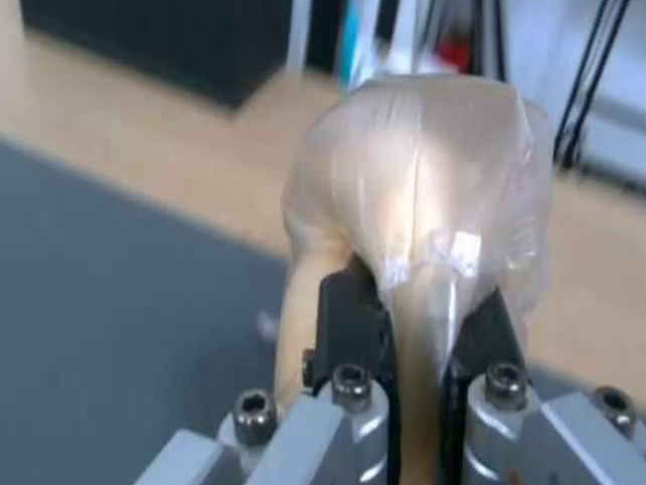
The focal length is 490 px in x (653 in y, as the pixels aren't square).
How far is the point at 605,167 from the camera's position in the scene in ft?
8.420

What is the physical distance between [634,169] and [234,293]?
9.525 ft

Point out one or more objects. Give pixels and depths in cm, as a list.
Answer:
- beige bag [420,186]: 11.8 cm

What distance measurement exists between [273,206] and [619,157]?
2.807 metres

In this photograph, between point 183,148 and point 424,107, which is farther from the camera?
point 183,148

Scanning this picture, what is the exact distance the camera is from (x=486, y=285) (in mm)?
113

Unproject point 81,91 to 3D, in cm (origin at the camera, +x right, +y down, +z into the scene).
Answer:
(-17.2, -8.1, 36.5)

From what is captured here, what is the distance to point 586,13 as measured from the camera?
236.3cm

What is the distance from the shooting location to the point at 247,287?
10.21 inches

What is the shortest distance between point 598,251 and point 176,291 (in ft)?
0.958

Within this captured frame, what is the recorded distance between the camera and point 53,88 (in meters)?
0.361

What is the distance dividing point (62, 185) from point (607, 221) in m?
0.384

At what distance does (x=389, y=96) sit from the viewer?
0.132m

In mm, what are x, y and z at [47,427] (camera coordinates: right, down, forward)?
(-104, 53, 191)

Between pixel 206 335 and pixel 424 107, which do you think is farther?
pixel 206 335

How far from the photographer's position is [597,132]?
2553mm

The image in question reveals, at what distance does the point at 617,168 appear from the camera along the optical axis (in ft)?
8.446

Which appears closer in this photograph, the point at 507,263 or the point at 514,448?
the point at 514,448
